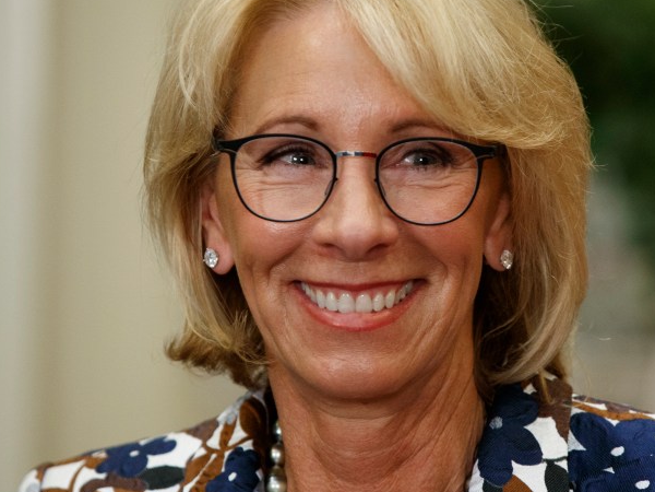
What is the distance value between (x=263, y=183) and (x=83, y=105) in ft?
16.3

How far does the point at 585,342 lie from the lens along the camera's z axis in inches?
341

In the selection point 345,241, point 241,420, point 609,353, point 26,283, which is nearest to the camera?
point 345,241

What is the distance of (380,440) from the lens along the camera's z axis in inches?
138

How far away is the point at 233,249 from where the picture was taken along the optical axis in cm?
365

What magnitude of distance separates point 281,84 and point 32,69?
4.10m

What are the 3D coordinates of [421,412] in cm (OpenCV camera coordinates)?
(13, 22, 354)

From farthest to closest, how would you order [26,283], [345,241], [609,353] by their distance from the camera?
1. [609,353]
2. [26,283]
3. [345,241]

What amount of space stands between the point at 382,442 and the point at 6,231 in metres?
3.87

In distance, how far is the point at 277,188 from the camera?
336cm

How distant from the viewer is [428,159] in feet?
10.9

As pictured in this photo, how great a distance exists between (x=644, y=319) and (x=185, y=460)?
4.95 metres

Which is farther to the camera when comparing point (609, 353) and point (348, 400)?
point (609, 353)

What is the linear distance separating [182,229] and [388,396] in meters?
0.52

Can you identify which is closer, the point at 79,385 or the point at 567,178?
the point at 567,178

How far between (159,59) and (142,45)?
4411 mm

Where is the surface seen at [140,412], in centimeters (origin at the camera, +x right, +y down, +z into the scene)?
(-60, 53, 842)

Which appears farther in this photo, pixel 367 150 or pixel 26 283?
pixel 26 283

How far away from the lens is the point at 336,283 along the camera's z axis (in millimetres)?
3320

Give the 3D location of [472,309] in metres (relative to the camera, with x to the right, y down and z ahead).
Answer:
(0.21, 0.09, 3.79)

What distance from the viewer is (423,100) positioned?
3201mm

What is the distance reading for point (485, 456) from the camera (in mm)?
3546

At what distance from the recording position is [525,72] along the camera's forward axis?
3.39m
